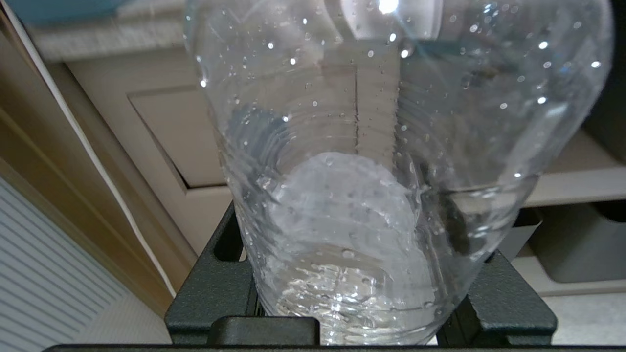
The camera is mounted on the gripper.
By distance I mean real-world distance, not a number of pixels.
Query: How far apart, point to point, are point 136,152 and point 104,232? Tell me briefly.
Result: Straight line: 156 millimeters.
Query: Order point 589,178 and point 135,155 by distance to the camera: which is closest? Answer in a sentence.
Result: Point 135,155 is in front.
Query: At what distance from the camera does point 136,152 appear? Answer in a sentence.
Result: It's roughly 485 millimeters from the lens.
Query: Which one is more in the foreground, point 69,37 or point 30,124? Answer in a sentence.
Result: Point 69,37 is in front.
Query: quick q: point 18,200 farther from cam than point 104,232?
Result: nope
